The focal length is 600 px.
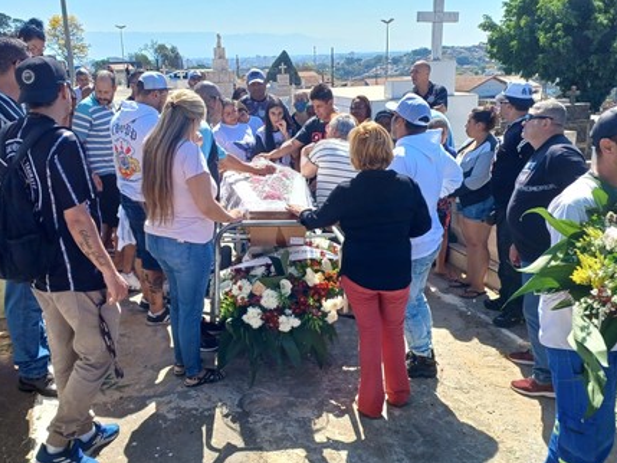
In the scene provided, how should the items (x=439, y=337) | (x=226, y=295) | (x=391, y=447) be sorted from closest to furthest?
(x=391, y=447) → (x=226, y=295) → (x=439, y=337)

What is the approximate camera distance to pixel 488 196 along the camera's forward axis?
5379mm

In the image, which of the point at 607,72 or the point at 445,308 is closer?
the point at 445,308

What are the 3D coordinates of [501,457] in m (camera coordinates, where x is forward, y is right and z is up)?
(3.31, 1.05, -1.23)

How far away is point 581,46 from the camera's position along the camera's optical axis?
32.0 metres

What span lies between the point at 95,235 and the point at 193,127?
930 mm

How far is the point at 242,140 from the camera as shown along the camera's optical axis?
6511 millimetres

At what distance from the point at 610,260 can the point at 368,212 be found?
135cm

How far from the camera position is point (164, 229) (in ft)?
11.6

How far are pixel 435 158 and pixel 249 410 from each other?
1.95m

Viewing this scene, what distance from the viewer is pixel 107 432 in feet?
10.8

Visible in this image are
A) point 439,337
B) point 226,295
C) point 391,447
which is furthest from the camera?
point 439,337

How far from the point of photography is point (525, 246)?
360 cm

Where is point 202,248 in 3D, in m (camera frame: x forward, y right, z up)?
(3.65, -0.65, -0.10)

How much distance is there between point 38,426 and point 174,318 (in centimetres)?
99

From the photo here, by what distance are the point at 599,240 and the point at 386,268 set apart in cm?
128

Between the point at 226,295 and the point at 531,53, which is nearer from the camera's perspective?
the point at 226,295

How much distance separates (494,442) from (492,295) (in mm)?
2340

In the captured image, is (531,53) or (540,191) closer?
(540,191)

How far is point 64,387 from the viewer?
3.11 metres

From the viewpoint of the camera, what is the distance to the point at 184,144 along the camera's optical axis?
11.0 ft

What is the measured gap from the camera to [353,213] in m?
3.33

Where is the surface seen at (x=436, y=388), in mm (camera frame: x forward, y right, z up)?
(4004, 846, -1042)
